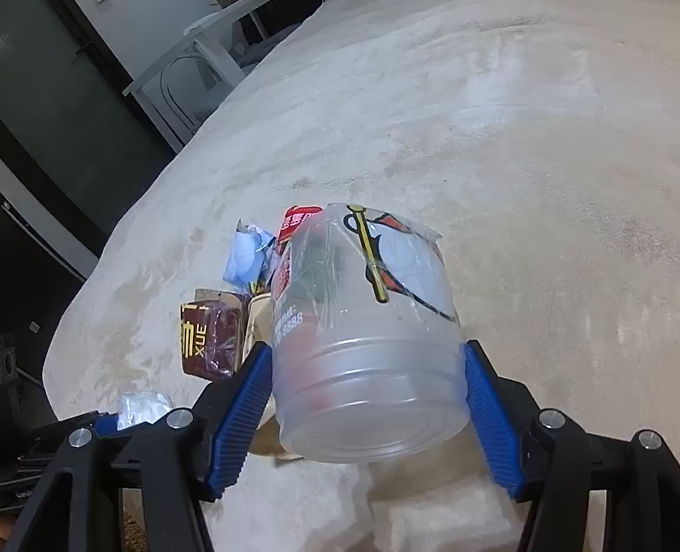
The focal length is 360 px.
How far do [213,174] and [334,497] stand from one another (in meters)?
0.452

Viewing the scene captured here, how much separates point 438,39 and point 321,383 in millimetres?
506

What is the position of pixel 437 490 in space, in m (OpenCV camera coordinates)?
(0.047, 0.110, 0.155)

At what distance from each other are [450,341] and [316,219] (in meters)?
0.059

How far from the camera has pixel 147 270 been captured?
1.448ft

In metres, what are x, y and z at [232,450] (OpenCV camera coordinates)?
(-0.027, 0.043, 0.078)

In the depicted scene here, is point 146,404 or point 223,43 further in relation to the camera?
point 223,43

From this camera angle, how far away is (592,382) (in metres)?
0.144

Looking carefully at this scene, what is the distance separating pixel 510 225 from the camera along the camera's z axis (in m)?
0.210

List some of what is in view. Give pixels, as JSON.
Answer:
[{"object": "dark door", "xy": [32, 64]}, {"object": "clear plastic cup", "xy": [367, 335]}]

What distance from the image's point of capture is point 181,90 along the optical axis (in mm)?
1398

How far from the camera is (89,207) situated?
122.5 cm

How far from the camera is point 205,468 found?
66 mm

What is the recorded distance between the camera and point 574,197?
0.653 ft

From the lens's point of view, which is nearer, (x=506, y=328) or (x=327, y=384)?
(x=327, y=384)

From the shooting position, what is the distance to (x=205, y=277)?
1.175ft

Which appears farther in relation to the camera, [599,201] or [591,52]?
[591,52]

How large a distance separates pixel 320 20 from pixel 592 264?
4.141 feet
